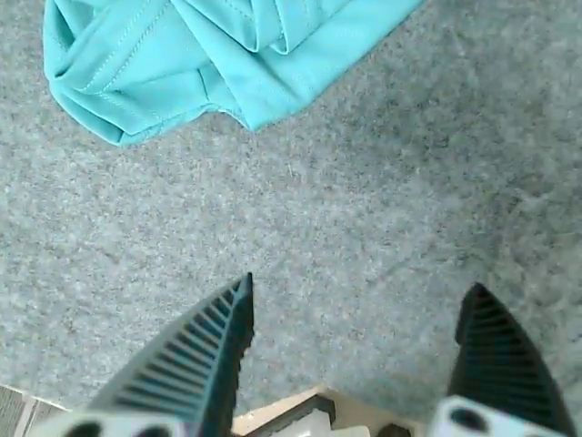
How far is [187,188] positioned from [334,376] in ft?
0.460

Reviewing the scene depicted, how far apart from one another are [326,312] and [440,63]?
135 mm

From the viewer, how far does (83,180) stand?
0.642 feet

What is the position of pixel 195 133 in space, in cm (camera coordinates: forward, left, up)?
(18.5, 3.9, 3.6)

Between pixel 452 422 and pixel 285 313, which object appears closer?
pixel 452 422

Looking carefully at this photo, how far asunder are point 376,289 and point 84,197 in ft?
0.506

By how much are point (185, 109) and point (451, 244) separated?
0.472 ft

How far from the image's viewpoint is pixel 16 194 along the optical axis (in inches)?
7.86

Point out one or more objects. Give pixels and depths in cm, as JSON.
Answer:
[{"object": "crumpled teal shirt", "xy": [201, 55], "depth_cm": 16.5}, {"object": "grey table", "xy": [382, 156], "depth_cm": 19.0}]

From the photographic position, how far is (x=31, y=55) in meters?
0.172

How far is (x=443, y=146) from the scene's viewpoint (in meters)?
0.189

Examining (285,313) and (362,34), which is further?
(285,313)

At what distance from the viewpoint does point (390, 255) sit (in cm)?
21.3

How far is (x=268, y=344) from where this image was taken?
23.3cm

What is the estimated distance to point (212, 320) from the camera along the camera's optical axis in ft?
0.345

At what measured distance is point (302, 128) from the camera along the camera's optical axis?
0.605 ft

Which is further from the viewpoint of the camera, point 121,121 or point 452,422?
point 121,121

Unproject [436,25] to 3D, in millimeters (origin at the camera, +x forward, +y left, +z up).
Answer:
(166, -62, 76)
